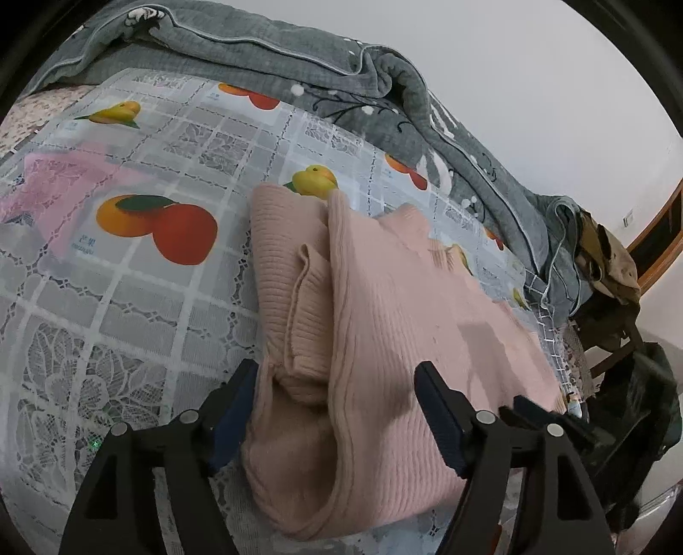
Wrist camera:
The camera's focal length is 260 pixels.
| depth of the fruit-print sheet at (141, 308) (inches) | 3.7 |
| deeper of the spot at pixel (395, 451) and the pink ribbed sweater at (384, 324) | pink ribbed sweater at (384, 324) |
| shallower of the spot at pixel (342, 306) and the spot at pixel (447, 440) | spot at pixel (447, 440) |
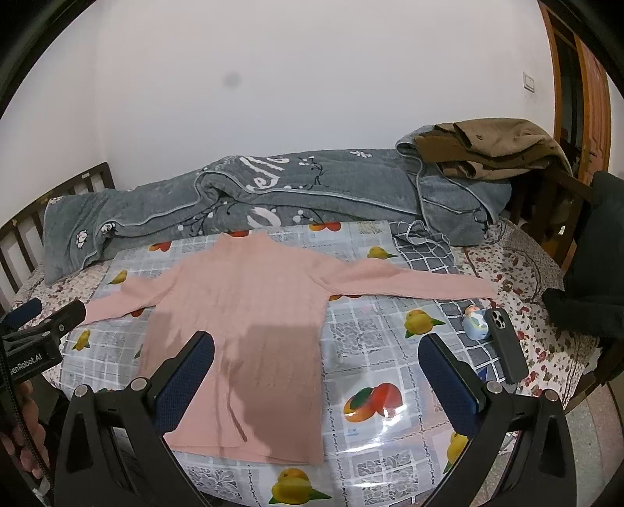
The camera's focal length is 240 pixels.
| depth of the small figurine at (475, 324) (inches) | 13.5 |
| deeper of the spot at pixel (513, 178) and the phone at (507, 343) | spot at pixel (513, 178) |
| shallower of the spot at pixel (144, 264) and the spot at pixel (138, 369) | spot at pixel (138, 369) |
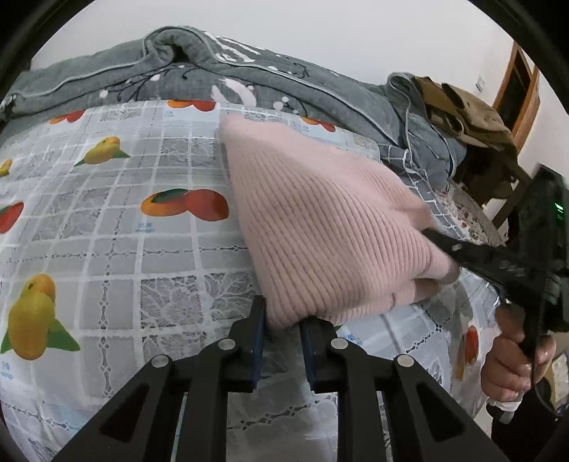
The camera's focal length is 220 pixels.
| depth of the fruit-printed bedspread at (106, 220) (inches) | 5.4 |
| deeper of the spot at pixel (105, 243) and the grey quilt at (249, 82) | grey quilt at (249, 82) |
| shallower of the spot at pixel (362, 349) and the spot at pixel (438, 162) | spot at pixel (362, 349) |
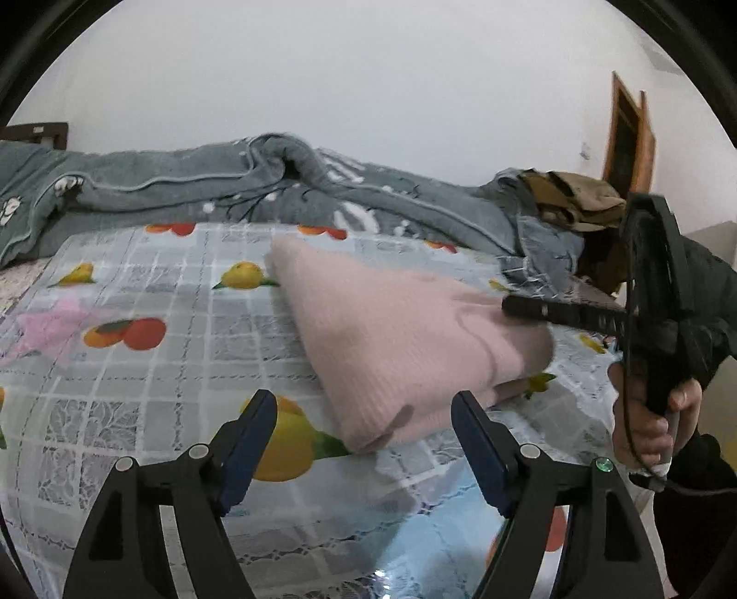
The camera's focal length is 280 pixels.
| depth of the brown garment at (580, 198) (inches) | 22.3 |
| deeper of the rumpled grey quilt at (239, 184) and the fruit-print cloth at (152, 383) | rumpled grey quilt |
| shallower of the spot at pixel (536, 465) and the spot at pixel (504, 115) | spot at pixel (536, 465) |
